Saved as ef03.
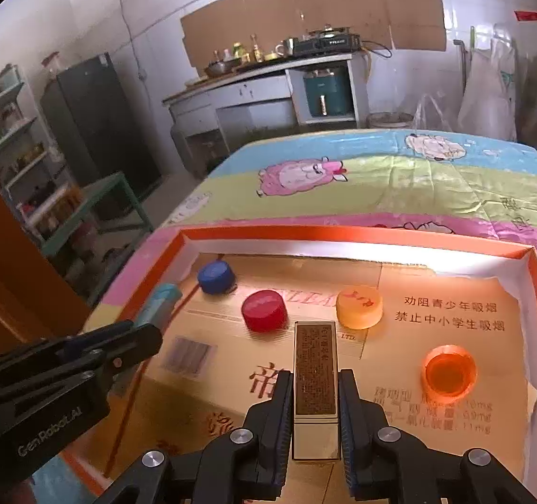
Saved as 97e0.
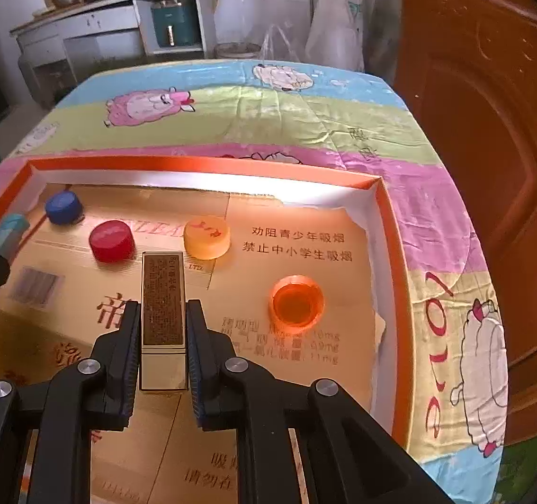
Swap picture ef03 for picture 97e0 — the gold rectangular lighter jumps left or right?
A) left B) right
A

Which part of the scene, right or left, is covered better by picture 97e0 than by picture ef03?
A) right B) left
A

